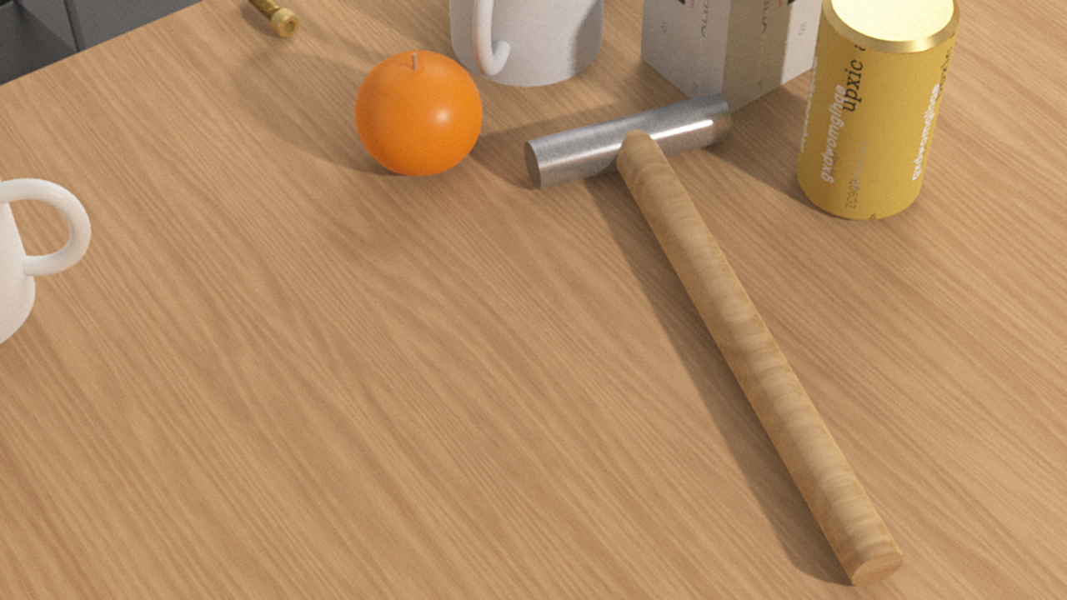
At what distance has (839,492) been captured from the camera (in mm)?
760

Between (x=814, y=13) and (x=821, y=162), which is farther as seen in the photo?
(x=814, y=13)

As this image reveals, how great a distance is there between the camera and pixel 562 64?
0.969m

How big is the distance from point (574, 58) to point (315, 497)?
1.036 ft

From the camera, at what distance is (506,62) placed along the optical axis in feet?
3.162

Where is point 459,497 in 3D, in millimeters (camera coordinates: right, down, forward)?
(-34, 90, 790)

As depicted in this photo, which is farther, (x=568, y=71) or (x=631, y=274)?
(x=568, y=71)

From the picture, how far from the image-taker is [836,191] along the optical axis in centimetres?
89.0

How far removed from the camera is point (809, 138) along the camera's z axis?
0.888m

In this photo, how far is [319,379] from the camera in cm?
83.6

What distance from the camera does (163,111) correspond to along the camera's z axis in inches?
37.90

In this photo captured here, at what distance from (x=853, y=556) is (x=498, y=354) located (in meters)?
0.203

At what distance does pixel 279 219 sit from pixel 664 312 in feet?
0.688

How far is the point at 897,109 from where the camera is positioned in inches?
33.10

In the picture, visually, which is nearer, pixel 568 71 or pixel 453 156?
pixel 453 156

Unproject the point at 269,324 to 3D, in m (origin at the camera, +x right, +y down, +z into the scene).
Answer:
(-0.132, 0.012, 0.859)

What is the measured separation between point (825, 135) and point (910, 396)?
0.461ft
